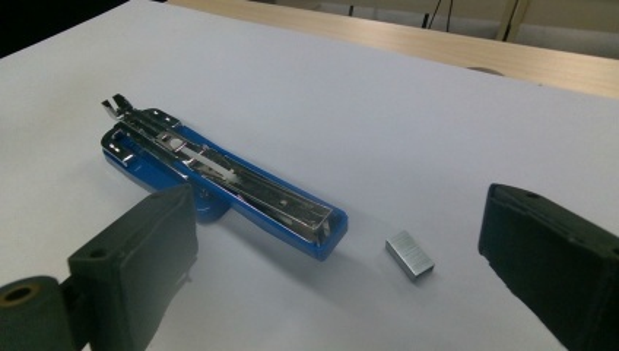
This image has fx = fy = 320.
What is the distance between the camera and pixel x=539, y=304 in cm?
7.3 cm

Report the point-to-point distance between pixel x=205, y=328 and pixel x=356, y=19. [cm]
40.4 cm

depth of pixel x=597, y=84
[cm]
27.6 cm

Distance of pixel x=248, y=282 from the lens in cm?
17.1 cm

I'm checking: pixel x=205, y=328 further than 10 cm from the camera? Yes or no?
yes

